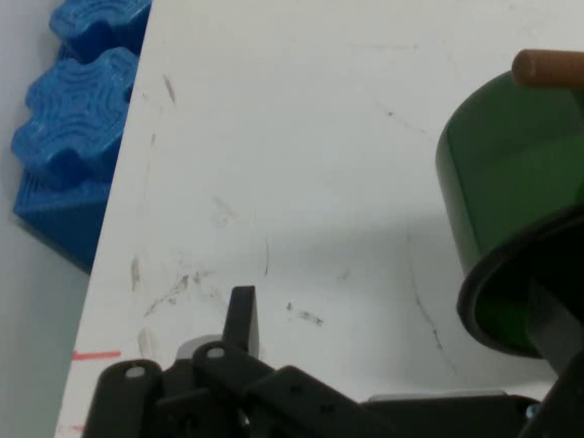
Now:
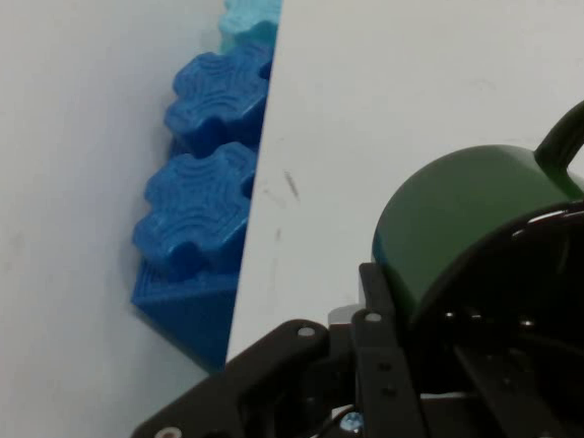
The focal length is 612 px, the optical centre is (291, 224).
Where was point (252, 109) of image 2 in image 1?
[140, 13]
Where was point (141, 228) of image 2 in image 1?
[20, 135]
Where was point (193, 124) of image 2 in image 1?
[79, 28]
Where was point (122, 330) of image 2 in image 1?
[4, 240]
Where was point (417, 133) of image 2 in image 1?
[295, 40]
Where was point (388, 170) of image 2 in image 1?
[264, 76]
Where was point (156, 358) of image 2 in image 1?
[45, 269]
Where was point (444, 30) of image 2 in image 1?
out of view
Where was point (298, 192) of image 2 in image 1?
[175, 97]
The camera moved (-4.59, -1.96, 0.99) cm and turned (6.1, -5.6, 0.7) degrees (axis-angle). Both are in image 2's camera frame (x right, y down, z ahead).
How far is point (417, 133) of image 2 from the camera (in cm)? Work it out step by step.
Same point in image 1: (295, 40)
Lens distortion: small
With the camera's turn undone = (295, 40) rotated by (-6.1, 5.6, -0.7) degrees = (352, 108)
Parallax in x = 352 - 417 = -65 px
Pixels from centre = 352 - 291 = 61 px
Depth = (focal length · move right - pixels from centre · move ahead) / parallax = (612 · (-4.59) - 61 · 0.99) / (-65) = (-2809.08 - 60.39) / (-65) = -2869.47 / (-65) = 44.1 cm
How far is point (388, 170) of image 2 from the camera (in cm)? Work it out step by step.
Same point in image 1: (264, 76)
Lens distortion: small
With the camera's turn undone = (264, 76) rotated by (-6.1, 5.6, -0.7) degrees = (322, 143)
Parallax in x = 322 - 388 = -66 px
Pixels from centre = 322 - 291 = 31 px
Depth = (focal length · move right - pixels from centre · move ahead) / parallax = (612 · (-4.59) - 31 · 0.99) / (-66) = (-2809.08 - 30.69) / (-66) = -2839.77 / (-66) = 43.0 cm
